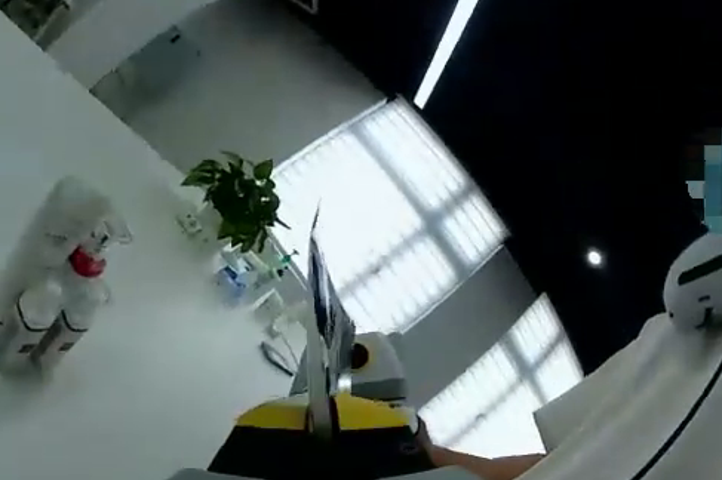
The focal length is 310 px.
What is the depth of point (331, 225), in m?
2.519
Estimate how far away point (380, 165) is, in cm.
258.2
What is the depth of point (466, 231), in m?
2.541
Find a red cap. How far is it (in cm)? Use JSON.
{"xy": [89, 267], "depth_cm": 20.9}
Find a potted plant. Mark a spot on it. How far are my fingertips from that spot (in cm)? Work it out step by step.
Where the fingertips would meet: at (310, 371), depth ≈ 12.4 cm
Potted plant: at (237, 187), depth ≈ 95.4 cm
Forward = object depth − fingertip depth = 95.4 − 12.4 = 83.0 cm
Right of the fingertips ≈ -24.6 cm
Down from the fingertips ≈ -25.2 cm
Total distance = √(forward² + right² + down²) = √(83.0² + (-24.6)² + (-25.2)²) = 90.2 cm
